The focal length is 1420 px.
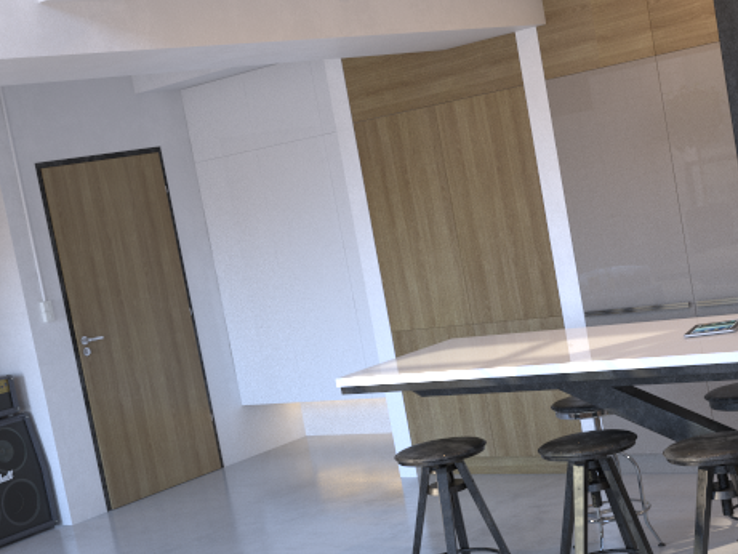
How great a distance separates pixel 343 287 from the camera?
873 cm

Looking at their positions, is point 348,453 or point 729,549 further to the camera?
point 348,453

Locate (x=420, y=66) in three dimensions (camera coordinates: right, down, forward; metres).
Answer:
(0.26, -1.09, 7.42)

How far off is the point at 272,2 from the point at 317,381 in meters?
3.94

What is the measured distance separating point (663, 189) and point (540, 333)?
44.7 inches

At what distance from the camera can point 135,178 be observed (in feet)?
29.3

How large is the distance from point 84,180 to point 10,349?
1119 millimetres

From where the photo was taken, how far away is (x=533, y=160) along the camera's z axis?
708 cm

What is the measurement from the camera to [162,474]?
29.1 ft

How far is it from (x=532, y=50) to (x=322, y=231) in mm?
2231

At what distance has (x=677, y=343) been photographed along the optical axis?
5045mm

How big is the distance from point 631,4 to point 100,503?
14.0 ft

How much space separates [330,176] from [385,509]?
230 cm

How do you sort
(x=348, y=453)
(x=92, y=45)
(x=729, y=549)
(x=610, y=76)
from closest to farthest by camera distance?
(x=92, y=45), (x=729, y=549), (x=610, y=76), (x=348, y=453)

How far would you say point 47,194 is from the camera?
8407 mm

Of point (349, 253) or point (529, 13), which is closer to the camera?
point (529, 13)

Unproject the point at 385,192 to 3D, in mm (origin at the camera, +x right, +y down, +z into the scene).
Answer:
(86, -452, 7705)

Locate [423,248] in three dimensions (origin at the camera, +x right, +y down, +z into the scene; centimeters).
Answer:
(29, -15, 761)

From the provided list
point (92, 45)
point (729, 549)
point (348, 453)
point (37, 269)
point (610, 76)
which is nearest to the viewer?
point (92, 45)

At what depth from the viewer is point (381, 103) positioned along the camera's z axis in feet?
25.0

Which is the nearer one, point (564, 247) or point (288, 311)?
point (564, 247)

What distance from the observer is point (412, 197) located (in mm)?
7594

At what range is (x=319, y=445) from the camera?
9427mm
